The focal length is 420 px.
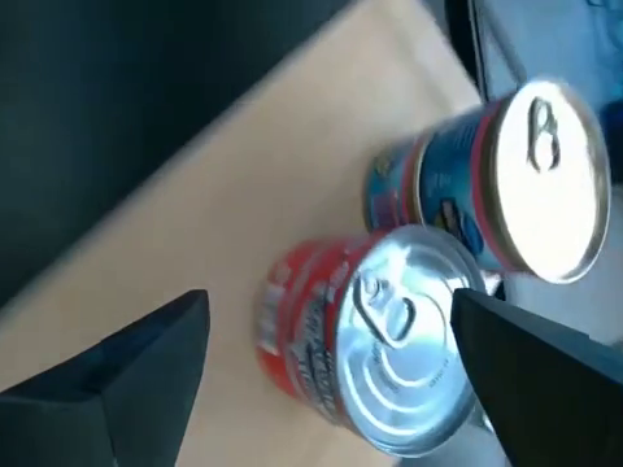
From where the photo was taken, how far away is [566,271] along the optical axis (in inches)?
7.33

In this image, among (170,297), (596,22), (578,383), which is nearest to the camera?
(578,383)

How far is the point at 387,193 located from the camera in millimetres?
218

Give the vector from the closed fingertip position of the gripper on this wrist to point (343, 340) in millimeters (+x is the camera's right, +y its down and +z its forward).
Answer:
(5, 19, 40)

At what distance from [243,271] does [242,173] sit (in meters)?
0.05

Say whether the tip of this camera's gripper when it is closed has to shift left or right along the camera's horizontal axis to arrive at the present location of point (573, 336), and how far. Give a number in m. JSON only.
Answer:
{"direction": "right", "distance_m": 0.041}

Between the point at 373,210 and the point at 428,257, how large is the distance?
0.06m

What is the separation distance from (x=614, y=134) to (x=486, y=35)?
6.958 ft

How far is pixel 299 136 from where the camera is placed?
219 millimetres

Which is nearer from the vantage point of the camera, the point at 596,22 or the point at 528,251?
the point at 528,251

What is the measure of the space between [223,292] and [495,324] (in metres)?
0.13

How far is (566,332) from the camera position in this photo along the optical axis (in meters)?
0.08

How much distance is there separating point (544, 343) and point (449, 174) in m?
0.12

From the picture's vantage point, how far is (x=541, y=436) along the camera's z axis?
75 millimetres

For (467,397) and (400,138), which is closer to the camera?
(467,397)

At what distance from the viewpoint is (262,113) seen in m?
0.21

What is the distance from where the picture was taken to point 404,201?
0.676ft

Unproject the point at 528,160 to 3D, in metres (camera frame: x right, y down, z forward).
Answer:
(0.091, -0.031, 0.180)

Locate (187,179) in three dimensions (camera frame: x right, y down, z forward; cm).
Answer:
(-5.6, -2.4, 18.7)

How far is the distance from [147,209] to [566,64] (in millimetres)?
2395

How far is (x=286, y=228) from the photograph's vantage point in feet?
0.70

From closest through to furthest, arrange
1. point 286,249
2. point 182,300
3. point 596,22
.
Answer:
1. point 182,300
2. point 286,249
3. point 596,22

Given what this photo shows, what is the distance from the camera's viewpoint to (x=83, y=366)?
0.06m

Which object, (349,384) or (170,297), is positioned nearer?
(349,384)

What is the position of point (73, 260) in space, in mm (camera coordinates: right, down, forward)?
(-93, 10, 160)

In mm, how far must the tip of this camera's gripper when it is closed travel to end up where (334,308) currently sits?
44

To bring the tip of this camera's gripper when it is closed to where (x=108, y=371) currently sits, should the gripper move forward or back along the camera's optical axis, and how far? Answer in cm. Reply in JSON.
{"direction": "back", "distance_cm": 4.7}
